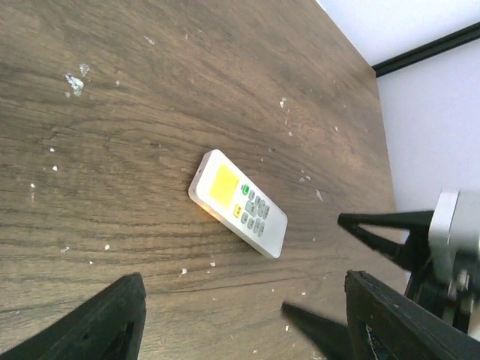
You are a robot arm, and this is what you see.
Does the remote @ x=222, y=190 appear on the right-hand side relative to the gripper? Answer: No
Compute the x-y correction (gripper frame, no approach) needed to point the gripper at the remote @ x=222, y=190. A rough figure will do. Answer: It's 0.02 m left and 0.05 m down in the gripper's frame.
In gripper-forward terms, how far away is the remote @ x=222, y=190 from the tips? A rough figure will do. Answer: Close to 0.17 m.
